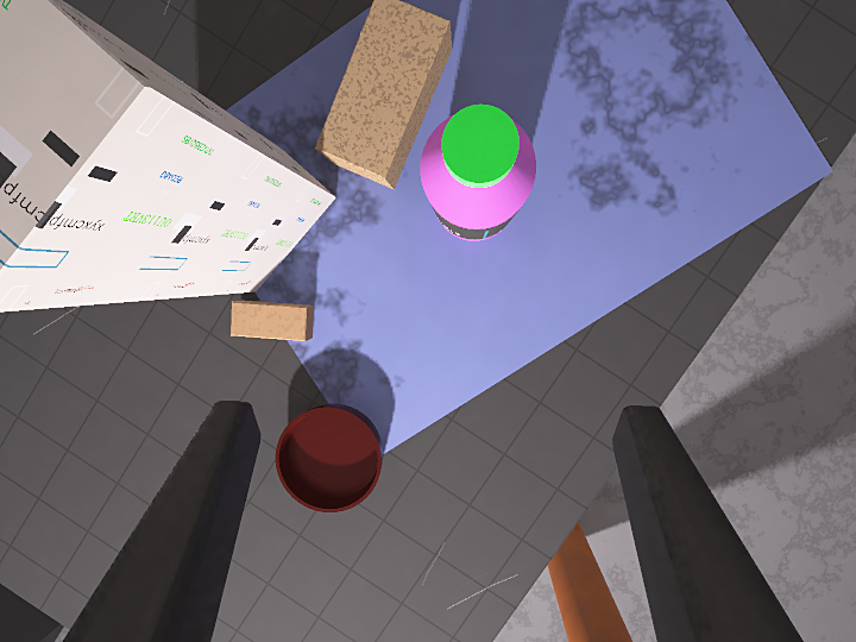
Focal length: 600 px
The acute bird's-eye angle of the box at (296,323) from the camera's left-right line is 4°.
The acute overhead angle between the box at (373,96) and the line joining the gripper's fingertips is 67°.
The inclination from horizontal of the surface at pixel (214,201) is 90°.
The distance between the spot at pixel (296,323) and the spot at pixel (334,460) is 10.1 centimetres.
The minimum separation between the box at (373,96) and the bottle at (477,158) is 2.5 centimetres.
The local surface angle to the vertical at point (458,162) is 90°.
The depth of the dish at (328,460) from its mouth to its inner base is 1.6 centimetres.
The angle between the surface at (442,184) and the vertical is 23°.
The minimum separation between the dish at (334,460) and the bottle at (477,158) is 13.7 centimetres.
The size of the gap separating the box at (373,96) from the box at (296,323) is 9.5 centimetres.
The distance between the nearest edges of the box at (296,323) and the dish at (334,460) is 4.5 centimetres.
